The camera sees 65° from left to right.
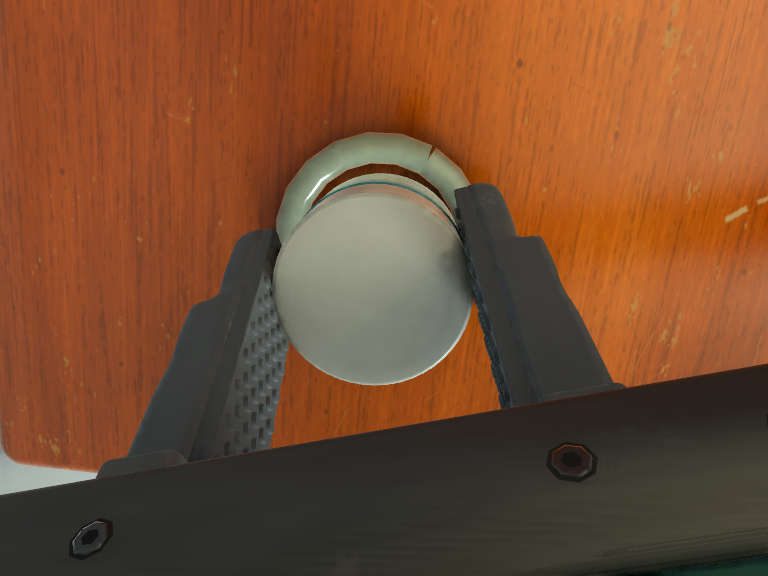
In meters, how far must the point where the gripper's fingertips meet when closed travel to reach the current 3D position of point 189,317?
0.051

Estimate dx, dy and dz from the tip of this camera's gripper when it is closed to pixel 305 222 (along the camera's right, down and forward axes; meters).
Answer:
(-0.014, -0.002, -0.024)

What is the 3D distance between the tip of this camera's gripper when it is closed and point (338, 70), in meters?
0.074

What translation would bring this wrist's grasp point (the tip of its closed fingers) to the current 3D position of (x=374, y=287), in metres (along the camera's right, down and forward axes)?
(0.001, 0.012, -0.021)

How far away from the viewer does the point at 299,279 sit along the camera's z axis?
131 millimetres

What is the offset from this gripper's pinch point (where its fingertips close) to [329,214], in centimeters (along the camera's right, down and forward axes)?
(-0.9, -0.4, -2.5)

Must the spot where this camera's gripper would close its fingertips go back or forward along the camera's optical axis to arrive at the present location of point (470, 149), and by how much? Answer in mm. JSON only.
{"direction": "forward", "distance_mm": 48}

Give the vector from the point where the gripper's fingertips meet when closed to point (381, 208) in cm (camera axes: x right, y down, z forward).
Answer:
(0.2, -0.5, -2.6)

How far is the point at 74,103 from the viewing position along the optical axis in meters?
0.202

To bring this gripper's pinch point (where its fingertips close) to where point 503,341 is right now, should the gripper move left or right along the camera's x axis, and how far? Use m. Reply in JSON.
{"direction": "right", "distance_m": 0.022}

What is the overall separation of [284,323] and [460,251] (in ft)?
0.138

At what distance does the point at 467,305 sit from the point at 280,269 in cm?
4.2

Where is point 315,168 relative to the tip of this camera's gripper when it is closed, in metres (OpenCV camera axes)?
(-0.019, -0.027, 0.042)

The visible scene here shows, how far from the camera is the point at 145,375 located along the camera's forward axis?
0.229 meters

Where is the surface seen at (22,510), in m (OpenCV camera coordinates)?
(-0.042, 0.026, 0.069)

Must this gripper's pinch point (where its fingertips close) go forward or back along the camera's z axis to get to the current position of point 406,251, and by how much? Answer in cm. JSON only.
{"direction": "back", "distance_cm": 2.4}

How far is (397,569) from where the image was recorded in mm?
53

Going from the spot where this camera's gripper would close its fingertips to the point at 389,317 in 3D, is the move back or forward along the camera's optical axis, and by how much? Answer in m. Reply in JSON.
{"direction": "back", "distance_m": 0.019}

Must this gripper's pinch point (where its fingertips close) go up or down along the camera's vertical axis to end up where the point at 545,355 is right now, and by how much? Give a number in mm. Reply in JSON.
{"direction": "down", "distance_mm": 22}

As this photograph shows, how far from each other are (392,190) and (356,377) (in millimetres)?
43
